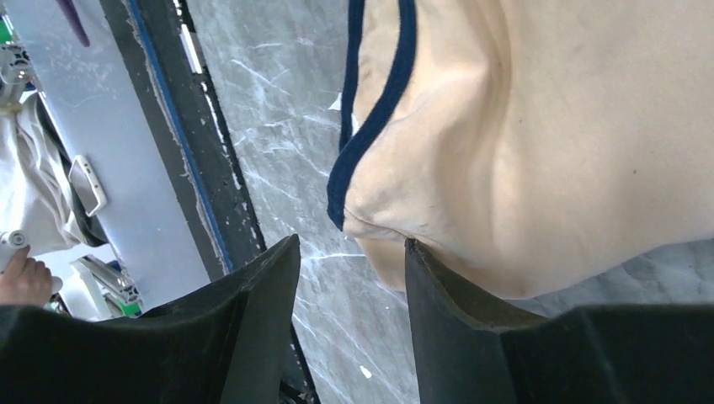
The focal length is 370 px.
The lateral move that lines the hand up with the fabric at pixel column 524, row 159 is 2.1 in right.
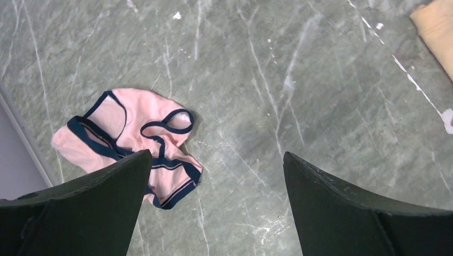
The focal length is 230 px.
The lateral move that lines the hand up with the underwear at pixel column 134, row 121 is 4.8 in left.
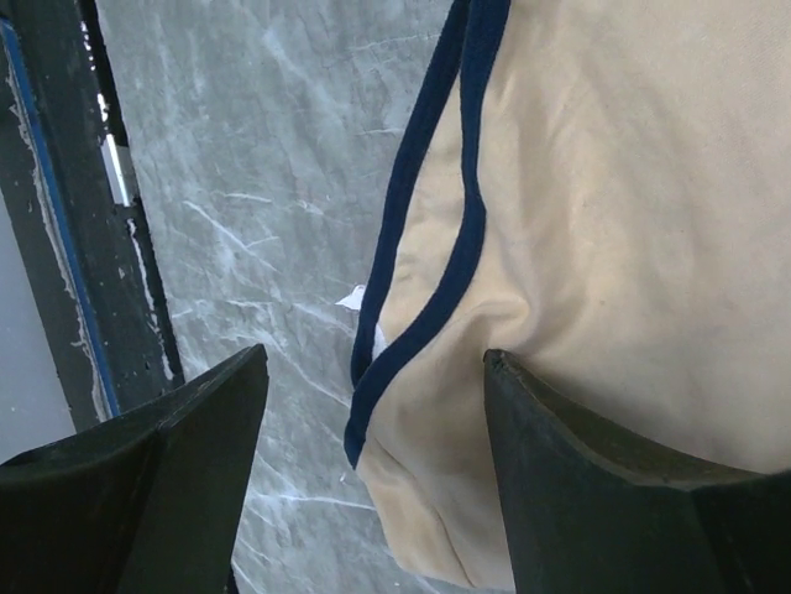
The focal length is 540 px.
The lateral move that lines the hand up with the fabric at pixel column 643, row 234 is 2.3 in right.
